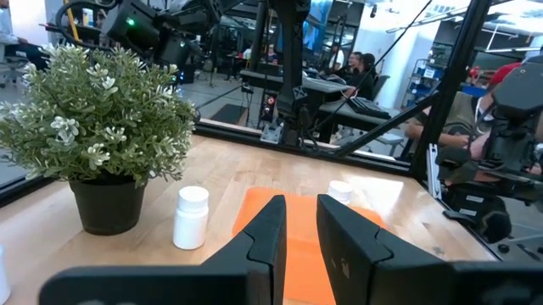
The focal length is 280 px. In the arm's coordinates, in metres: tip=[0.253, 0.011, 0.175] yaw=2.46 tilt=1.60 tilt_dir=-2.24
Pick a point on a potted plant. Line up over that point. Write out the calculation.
Potted plant: pixel (97, 134)
Going straight down, the gripper lands: below the picture
Gap right in the picture: about -0.165 m
Gap up in the picture: about 0.139 m
Picture right, in the arm's axes = (cos(yaw), sin(yaw)) = (cos(2.46), sin(2.46)) = (-0.777, 0.630)
Picture up, in the arm's axes = (-sin(yaw), cos(yaw)) = (-0.630, -0.777)
Move = gap right * picture right + gap up * picture up = -0.165 * (-0.777, 0.630) + 0.139 * (-0.630, -0.777) = (0.041, -0.212) m
Target = tip + move = (0.253, 0.011) + (0.041, -0.212) = (0.294, -0.201) m
Distance to move = sqrt(0.041^2 + (-0.212)^2) = 0.216 m
Lined up already (within 0.02 m)? 0.216 >= 0.02, so no
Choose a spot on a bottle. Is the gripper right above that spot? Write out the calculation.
Bottle: pixel (193, 210)
Going straight down, the gripper lands: below the picture
Gap right in the picture: about -0.082 m
Gap up in the picture: about 0.179 m
Picture right, in the arm's axes = (cos(yaw), sin(yaw)) = (cos(2.46), sin(2.46)) = (-0.777, 0.630)
Picture up, in the arm's axes = (-sin(yaw), cos(yaw)) = (-0.630, -0.777)
Move = gap right * picture right + gap up * picture up = -0.082 * (-0.777, 0.630) + 0.179 * (-0.630, -0.777) = (-0.049, -0.191) m
Target = tip + move = (0.253, 0.011) + (-0.049, -0.191) = (0.204, -0.180) m
Distance to move = sqrt((-0.049)^2 + (-0.191)^2) = 0.197 m
Lined up (within 0.02 m)? 0.197 >= 0.02, so no
